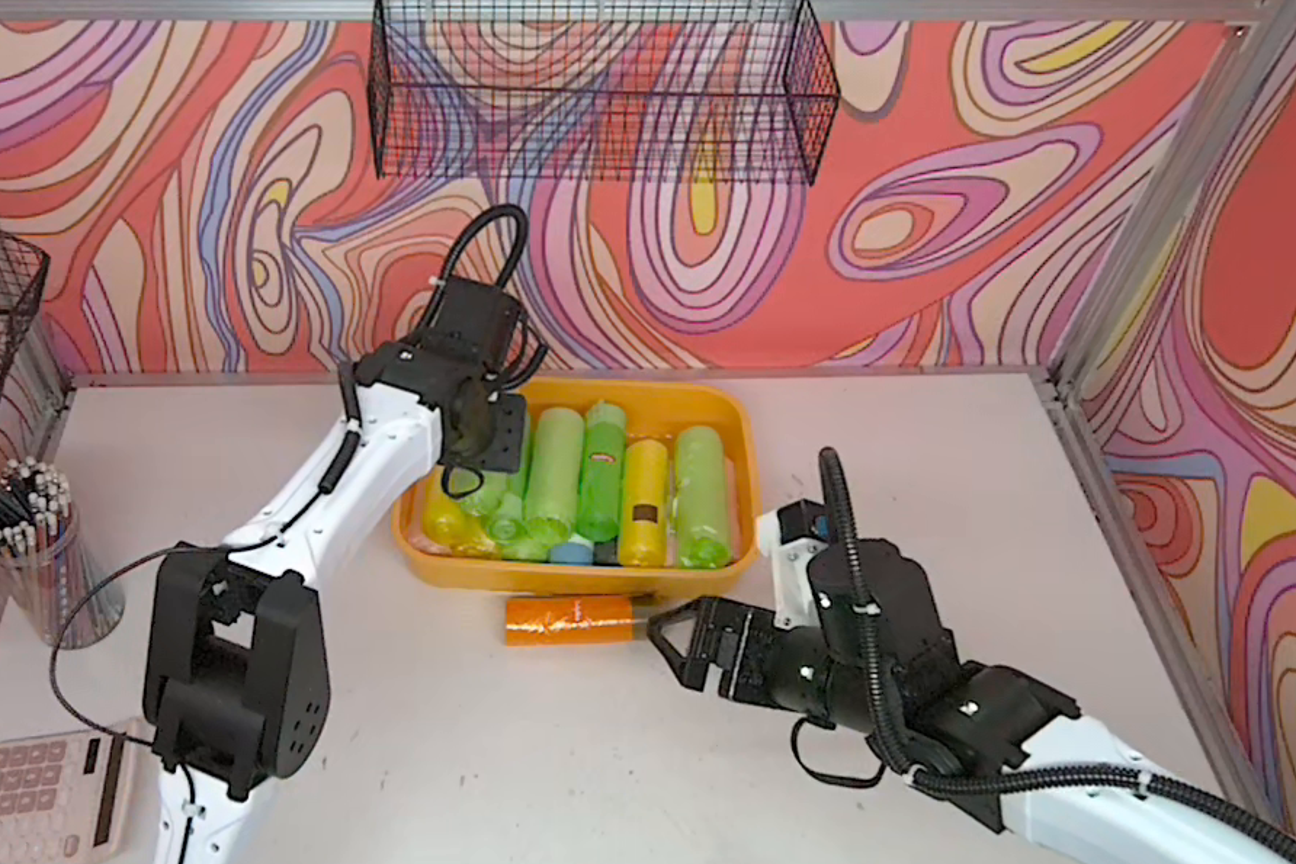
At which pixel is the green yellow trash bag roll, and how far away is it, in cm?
(644, 530), 99.0 cm
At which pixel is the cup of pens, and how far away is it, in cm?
(21, 510), 91.3 cm
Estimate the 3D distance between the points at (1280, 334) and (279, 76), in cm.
91.5
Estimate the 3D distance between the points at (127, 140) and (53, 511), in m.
0.382
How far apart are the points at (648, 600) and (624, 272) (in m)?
0.378
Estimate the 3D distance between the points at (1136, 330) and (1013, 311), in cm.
12.5
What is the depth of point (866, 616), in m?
0.607
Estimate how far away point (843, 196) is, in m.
1.095
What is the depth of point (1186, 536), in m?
1.063
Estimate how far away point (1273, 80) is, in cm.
94.6
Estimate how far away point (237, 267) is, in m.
1.151
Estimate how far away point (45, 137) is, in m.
1.019
